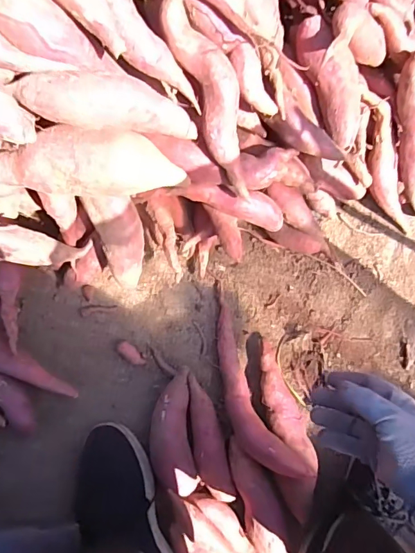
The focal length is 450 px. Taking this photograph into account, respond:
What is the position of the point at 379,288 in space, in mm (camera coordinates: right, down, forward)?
(239, 16, 611)

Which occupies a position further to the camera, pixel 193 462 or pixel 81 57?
pixel 193 462

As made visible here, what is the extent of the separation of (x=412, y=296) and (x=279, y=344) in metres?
0.20

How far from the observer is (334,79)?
0.48m

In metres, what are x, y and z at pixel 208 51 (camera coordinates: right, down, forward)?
(0.001, -0.206, 0.413)

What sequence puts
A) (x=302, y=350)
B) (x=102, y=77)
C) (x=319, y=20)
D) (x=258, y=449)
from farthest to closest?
(x=302, y=350), (x=258, y=449), (x=319, y=20), (x=102, y=77)

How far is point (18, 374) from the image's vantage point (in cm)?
55.9

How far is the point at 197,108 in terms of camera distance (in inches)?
17.56

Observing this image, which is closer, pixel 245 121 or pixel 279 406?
pixel 245 121

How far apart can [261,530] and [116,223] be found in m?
0.41

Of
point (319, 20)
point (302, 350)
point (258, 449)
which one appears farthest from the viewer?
point (302, 350)

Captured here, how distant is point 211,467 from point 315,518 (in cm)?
14.5

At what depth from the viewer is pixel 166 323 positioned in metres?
0.61

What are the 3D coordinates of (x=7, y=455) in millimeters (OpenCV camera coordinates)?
(-264, 236, 608)

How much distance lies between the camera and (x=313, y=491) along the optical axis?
557mm

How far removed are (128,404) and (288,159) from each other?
14.63 inches

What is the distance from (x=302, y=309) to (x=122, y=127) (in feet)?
1.11

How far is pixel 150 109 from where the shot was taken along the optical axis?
1.348 feet

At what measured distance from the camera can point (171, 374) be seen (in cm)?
59.3

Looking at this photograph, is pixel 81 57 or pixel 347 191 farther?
pixel 347 191

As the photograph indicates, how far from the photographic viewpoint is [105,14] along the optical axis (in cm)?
36.7

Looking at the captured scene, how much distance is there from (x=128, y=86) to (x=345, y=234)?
36.5cm

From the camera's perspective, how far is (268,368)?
576 millimetres
